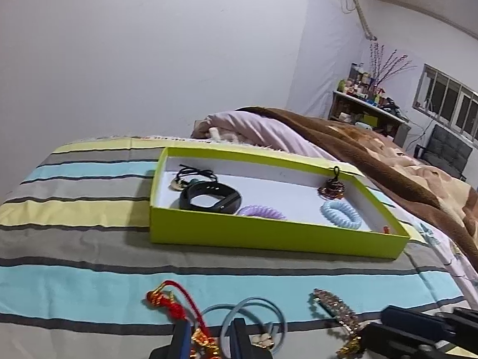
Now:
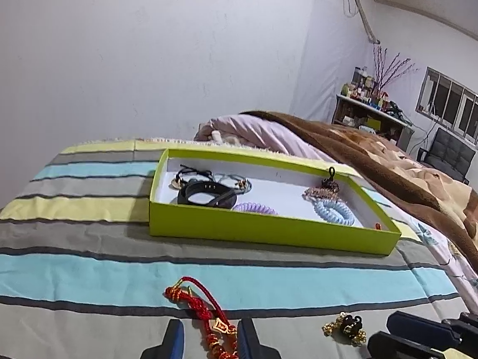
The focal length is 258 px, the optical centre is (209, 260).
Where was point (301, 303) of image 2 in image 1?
[313, 314]
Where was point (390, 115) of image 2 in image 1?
[386, 112]
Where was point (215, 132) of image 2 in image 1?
[213, 129]
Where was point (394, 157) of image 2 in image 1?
[392, 154]
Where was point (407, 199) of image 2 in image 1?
[408, 198]
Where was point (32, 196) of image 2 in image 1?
[23, 200]
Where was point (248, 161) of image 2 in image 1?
[251, 160]
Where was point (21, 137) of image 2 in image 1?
[15, 136]
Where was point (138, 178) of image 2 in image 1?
[136, 178]
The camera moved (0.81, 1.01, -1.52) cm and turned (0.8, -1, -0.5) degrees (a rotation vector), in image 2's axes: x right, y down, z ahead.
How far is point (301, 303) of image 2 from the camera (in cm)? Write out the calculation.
Match in image 1: (313, 314)
Lens distortion: too large to triangulate
Depth: about 19.1 cm
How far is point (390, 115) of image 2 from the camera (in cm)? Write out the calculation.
Match in image 1: (386, 112)
Lens distortion: too large to triangulate
Depth: about 157.1 cm
